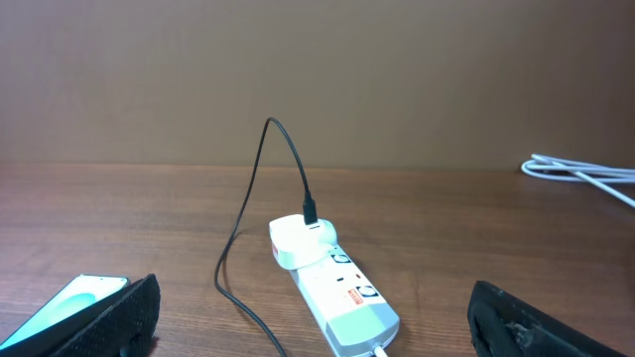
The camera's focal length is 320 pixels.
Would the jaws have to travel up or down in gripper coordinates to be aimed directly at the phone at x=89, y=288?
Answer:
It's down.
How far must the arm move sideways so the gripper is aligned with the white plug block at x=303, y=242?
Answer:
My estimate is 1.3 cm to the left.
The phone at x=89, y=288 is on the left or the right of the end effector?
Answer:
Confirmed: left.
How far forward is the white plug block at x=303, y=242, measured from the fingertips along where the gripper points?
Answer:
Roughly 20.6 cm.
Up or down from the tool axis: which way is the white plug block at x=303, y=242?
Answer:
It's down in the gripper's frame.
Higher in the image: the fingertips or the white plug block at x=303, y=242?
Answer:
The white plug block at x=303, y=242 is higher in the image.
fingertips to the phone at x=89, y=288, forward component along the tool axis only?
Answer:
19.2 cm from the fingertips.
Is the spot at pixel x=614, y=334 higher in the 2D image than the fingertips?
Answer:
No.
